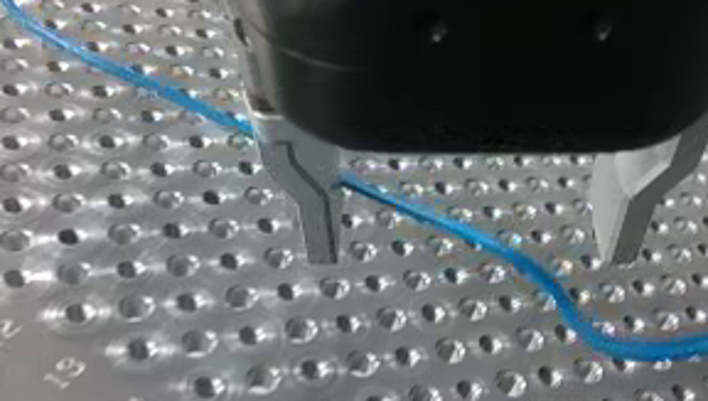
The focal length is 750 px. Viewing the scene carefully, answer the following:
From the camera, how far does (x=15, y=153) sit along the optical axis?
0.792 feet

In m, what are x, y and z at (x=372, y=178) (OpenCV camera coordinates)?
(0.007, -0.008, 0.272)

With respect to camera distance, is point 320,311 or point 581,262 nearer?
point 320,311

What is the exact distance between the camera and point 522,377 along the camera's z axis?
0.218 metres

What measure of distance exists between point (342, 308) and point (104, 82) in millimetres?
127

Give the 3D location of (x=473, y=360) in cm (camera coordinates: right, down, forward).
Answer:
(3.5, 4.8, 22.0)

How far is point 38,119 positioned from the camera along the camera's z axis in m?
0.255

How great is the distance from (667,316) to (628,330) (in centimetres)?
2.2

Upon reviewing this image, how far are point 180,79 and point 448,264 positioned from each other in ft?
0.411

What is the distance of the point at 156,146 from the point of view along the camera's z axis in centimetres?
26.3

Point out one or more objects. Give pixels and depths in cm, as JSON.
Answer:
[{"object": "table", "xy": [70, 195], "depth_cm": 23.4}]

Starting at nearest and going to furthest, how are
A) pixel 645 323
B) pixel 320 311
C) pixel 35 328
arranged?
pixel 35 328
pixel 320 311
pixel 645 323

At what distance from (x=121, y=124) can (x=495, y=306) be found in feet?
0.461

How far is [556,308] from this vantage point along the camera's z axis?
24.3 cm

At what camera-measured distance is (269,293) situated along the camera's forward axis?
0.222 meters

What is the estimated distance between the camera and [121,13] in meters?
0.318

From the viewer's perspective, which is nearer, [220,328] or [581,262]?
[220,328]

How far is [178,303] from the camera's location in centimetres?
21.2
